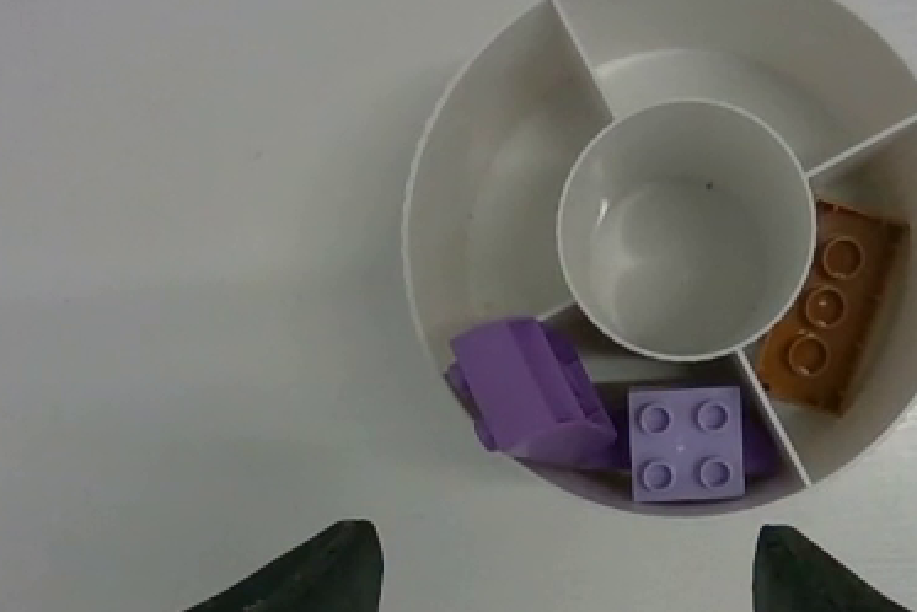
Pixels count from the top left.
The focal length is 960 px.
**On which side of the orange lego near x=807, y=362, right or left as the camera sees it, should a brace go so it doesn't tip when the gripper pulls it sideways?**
left

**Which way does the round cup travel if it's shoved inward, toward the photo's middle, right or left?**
left

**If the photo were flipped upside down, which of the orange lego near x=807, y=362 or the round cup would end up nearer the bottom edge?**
the round cup

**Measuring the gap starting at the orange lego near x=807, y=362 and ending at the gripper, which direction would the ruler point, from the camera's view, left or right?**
left

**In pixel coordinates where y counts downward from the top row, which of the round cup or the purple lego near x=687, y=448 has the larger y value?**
the purple lego

